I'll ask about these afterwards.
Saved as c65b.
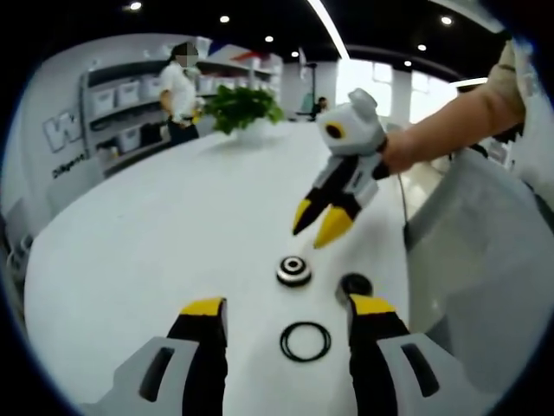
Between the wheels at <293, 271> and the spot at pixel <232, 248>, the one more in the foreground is the wheels at <293, 271>.
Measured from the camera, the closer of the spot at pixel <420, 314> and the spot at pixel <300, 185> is the spot at pixel <420, 314>.
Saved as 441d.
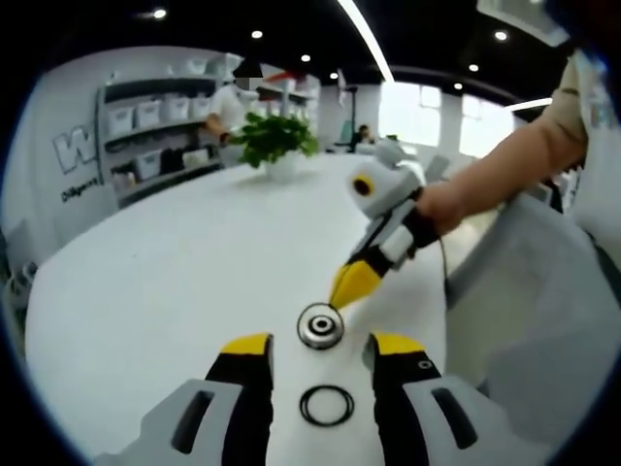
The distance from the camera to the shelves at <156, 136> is 167.0 centimetres.
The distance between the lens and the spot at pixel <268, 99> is 275.7 centimetres.
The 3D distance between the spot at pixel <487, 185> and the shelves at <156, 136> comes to 283.8 centimetres.
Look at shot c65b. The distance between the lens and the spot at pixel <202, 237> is 27.7 centimetres.
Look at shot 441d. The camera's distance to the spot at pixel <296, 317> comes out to 24.1 centimetres.
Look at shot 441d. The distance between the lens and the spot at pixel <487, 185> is 20.4 centimetres.
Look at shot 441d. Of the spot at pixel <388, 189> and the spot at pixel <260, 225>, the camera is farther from the spot at pixel <260, 225>.
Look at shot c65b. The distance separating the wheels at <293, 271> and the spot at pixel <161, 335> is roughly 17.4 centimetres.
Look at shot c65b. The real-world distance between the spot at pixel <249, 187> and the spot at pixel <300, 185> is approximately 12.0 centimetres.
